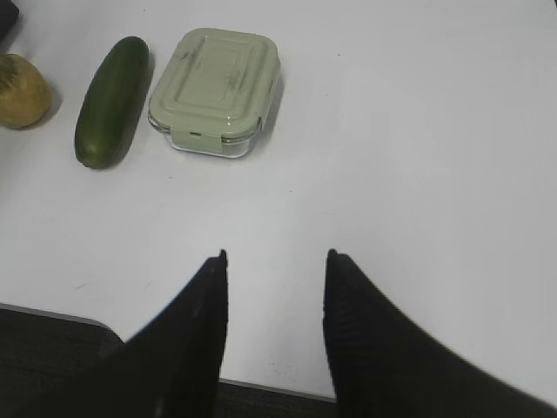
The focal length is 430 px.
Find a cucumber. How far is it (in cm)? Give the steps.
Pixel: (111, 99)
Edge pixels: (86, 94), (141, 111)
Apparent size = sqrt((141 - 86)**2 + (111 - 94)**2) = 58 px
True size ~ 5.8 cm
Distance = focal length * true size / apparent size = 430 * 5.8 / 58 = 43.0 cm
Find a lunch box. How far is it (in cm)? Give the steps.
Pixel: (215, 90)
Edge pixels: (157, 82), (273, 101)
Apparent size = sqrt((273 - 157)**2 + (101 - 82)**2) = 118 px
True size ~ 11.0 cm
Distance = focal length * true size / apparent size = 430 * 11.0 / 118 = 40.1 cm
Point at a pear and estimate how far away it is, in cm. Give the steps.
Pixel: (22, 91)
Edge pixels: (26, 60), (26, 127)
Apparent size = 127 - 60 = 67 px
True size ~ 6.4 cm
Distance = focal length * true size / apparent size = 430 * 6.4 / 67 = 41.1 cm
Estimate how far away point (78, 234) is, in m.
0.374
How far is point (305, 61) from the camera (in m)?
0.511
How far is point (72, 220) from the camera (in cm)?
38.2
